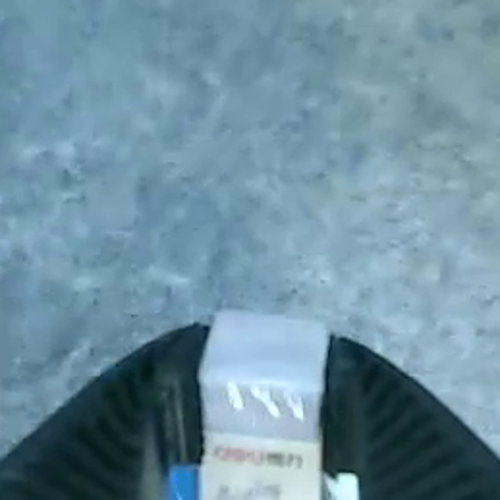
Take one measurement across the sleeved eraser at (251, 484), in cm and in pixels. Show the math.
Physical size ≈ 1.7 cm
Opposite edges: (200, 483), (322, 486)
Size in the image = √((322 - 200)² + (486 - 483)²) = 122 px
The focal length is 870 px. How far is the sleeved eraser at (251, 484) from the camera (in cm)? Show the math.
Depth = focal length · physical size / size in the image = 870 · 1.7 / 122 = 12.1 cm
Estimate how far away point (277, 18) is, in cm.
17.1
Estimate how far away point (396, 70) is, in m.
0.17
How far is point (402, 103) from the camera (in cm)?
17.4
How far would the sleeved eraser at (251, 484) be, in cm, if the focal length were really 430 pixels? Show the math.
Depth = focal length · physical size / size in the image = 430 · 1.7 / 122 = 6.0 cm
